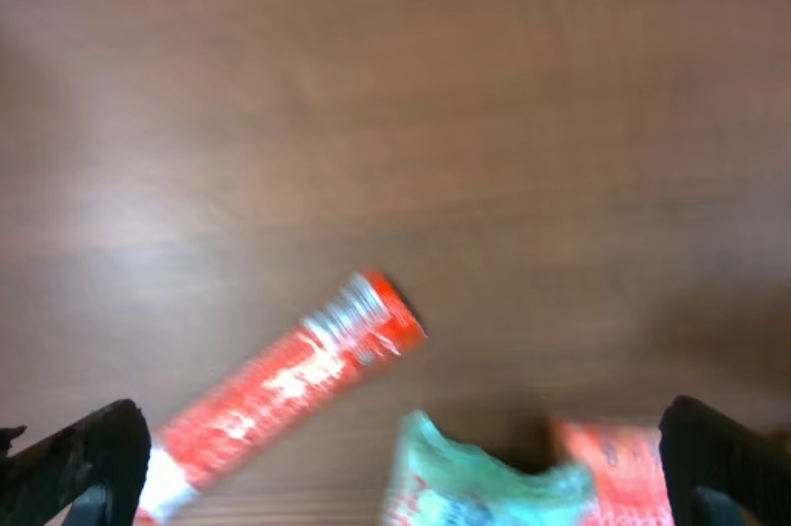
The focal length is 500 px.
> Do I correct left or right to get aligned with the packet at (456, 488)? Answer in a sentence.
From the hand's current position, the packet at (456, 488) is to the right.
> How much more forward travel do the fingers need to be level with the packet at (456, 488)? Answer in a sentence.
To be level with the packet at (456, 488), the gripper must still advance 0.071 metres.
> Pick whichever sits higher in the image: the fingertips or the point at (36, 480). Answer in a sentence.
The fingertips are higher in the image.
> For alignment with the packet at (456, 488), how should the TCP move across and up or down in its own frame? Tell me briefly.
Shift 0.021 metres to the right and 0.107 metres down.
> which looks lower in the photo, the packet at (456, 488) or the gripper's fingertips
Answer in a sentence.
In the photo, the packet at (456, 488) appears lower than the gripper's fingertips.
